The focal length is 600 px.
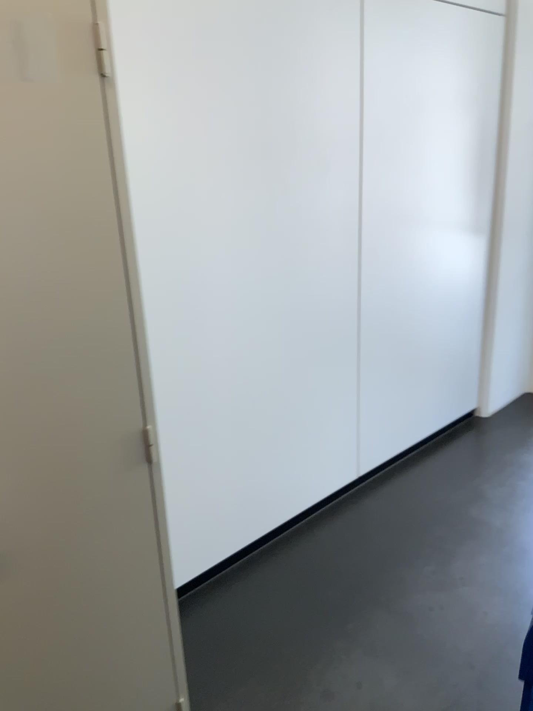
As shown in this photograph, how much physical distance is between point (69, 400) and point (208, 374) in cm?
92

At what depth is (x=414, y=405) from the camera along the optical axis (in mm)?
3111

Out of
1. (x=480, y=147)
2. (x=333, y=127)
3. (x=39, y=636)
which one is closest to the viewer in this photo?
(x=39, y=636)

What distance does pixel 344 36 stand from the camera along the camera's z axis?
2.20m

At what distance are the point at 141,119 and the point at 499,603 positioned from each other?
198cm

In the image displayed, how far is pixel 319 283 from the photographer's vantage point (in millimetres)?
2396

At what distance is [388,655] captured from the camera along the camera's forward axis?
6.32ft

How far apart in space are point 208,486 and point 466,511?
121 centimetres

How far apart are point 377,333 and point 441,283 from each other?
0.55 meters

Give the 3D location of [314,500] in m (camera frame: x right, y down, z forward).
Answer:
(0.22, 0.68, 2.66)

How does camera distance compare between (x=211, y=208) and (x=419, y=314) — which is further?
(x=419, y=314)

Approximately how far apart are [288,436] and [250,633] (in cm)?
76

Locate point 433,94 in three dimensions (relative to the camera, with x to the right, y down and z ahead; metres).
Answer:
(0.75, -1.14, 2.67)

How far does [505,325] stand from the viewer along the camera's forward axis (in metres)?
3.45

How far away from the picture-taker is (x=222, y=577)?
7.55ft

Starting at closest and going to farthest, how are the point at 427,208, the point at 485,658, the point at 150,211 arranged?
1. the point at 150,211
2. the point at 485,658
3. the point at 427,208

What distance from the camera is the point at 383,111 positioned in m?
2.46

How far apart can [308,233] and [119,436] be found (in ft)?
4.20

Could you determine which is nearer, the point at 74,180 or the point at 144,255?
the point at 74,180

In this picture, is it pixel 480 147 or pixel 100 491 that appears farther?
pixel 480 147

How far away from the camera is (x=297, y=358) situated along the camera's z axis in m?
2.40

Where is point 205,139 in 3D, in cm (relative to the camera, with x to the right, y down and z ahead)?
(-19, -66, 188)

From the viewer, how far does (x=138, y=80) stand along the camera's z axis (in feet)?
5.35
